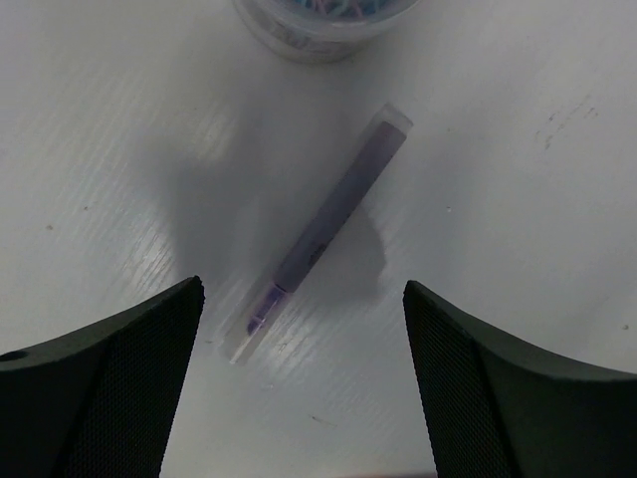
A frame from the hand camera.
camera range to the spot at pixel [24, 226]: 143 millimetres
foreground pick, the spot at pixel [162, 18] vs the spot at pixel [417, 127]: the spot at pixel [162, 18]
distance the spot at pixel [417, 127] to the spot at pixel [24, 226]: 152 millimetres
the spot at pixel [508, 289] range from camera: 177 millimetres
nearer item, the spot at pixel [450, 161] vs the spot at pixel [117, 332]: the spot at pixel [117, 332]
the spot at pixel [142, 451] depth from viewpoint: 101 millimetres
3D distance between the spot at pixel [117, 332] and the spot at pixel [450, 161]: 131 millimetres
